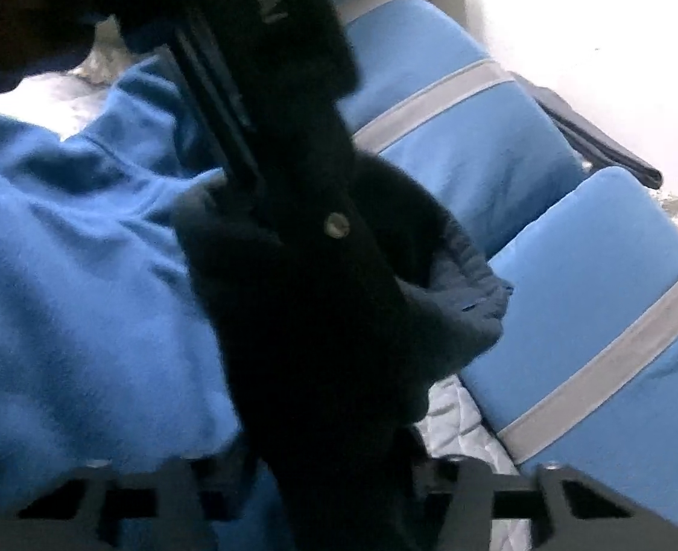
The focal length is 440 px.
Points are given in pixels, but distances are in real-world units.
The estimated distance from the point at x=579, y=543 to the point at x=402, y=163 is 51 centimeters.
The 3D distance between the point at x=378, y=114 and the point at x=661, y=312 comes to 41 centimeters.
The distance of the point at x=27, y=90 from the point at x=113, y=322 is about 32 centimeters.
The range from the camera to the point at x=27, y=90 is 33 centimeters.
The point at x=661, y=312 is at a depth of 39 centimeters.
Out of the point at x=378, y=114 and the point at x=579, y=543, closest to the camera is the point at x=579, y=543.
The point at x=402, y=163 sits 52 centimeters from the camera.
